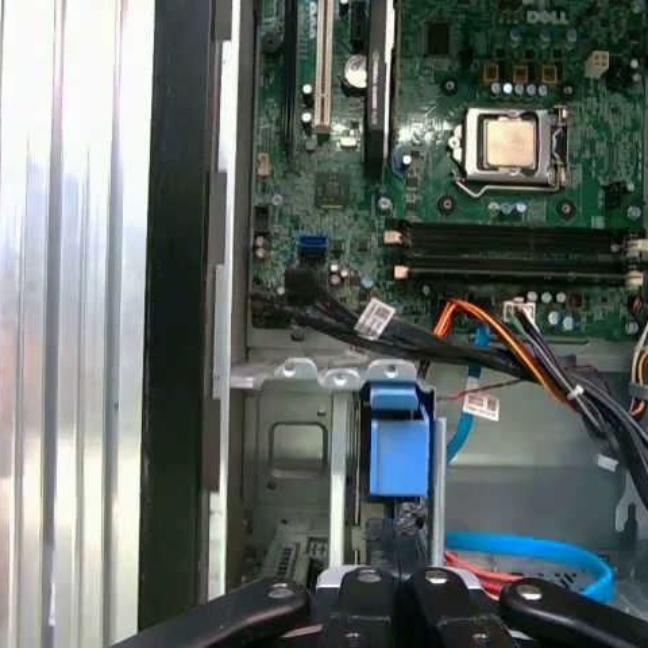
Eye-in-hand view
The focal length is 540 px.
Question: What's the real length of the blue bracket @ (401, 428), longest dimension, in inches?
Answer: Best guess, 1.6 inches.

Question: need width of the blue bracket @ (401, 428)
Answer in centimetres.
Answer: Maybe 2.1 centimetres.

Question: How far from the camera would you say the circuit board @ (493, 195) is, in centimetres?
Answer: 33.2 centimetres.

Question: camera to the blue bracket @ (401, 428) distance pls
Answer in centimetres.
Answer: Maybe 19.1 centimetres.

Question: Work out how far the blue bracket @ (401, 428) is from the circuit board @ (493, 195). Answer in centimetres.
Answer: Estimated: 19.7 centimetres.

